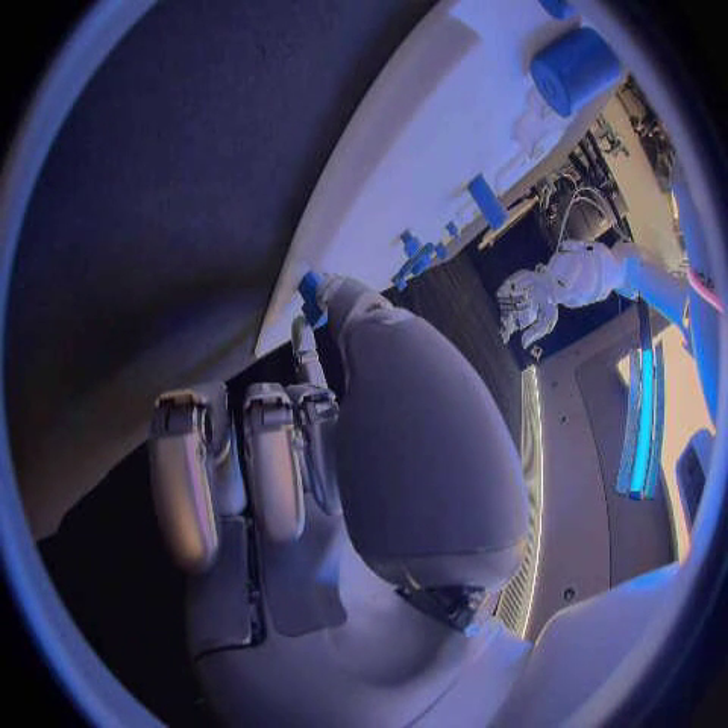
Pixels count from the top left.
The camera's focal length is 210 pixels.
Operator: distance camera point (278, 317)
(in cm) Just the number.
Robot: 15.0
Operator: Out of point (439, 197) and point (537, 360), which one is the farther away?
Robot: point (537, 360)
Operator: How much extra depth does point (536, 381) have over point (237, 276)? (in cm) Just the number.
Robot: 181.6
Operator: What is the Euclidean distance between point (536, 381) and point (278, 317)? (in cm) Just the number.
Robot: 281.0
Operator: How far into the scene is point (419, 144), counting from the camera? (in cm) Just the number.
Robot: 6.1
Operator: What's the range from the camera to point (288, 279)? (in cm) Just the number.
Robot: 11.6
